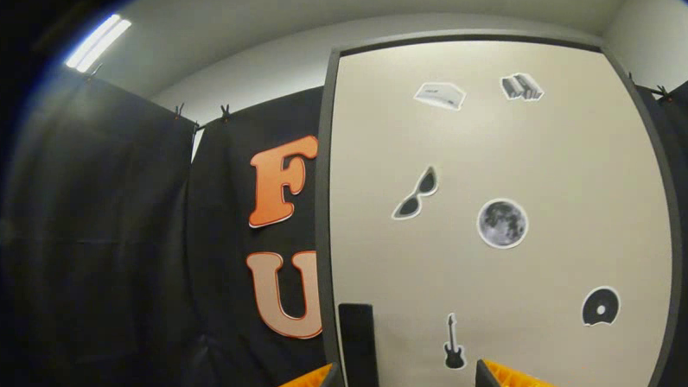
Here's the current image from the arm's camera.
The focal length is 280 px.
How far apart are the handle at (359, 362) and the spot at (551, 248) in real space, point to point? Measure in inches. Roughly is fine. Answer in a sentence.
The direct distance between the handle at (359, 362) and the spot at (551, 248) works out to 9 inches.
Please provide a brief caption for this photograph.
Pale panel with picture stickers beside black curtains
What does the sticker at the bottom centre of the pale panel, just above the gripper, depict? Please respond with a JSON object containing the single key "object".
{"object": "electric guitar"}
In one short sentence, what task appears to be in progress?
A gripper appears to be approaching a pale, door-like panel, possibly to open it.
